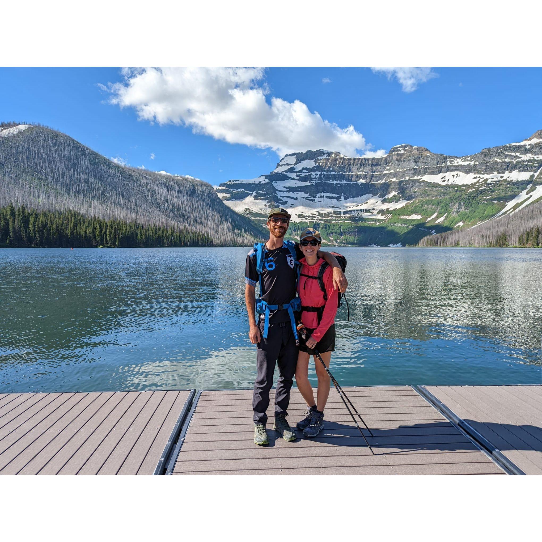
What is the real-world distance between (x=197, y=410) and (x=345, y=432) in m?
2.81

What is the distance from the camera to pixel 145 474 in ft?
16.1

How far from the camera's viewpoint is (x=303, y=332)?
5.70m

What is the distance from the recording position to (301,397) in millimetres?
7590

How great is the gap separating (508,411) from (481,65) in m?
6.81

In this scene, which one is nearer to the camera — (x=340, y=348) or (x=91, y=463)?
(x=91, y=463)

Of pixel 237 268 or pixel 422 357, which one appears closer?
pixel 422 357

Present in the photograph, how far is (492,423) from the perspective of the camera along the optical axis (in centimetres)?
635

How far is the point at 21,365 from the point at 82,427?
34.2 ft

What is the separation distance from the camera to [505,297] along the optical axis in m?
30.2

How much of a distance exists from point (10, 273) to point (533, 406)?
56029 millimetres

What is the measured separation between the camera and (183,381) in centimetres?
1253

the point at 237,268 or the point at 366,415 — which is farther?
the point at 237,268

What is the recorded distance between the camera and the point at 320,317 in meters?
5.76

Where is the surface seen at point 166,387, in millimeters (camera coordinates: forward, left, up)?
(11938, 3582, -4001)

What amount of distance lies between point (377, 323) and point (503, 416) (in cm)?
1485

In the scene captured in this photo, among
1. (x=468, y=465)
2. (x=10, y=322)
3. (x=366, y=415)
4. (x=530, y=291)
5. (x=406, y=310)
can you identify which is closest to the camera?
(x=468, y=465)

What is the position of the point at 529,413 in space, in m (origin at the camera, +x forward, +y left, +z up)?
(6.86, -5.09, -2.80)

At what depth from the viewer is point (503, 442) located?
568cm

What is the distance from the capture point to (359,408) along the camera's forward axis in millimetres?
6918

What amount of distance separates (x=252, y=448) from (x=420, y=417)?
10.7 ft

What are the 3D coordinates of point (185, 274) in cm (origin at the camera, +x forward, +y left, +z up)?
(5034, 1231, -52)

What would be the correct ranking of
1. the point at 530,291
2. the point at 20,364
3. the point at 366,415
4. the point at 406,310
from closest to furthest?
the point at 366,415 → the point at 20,364 → the point at 406,310 → the point at 530,291
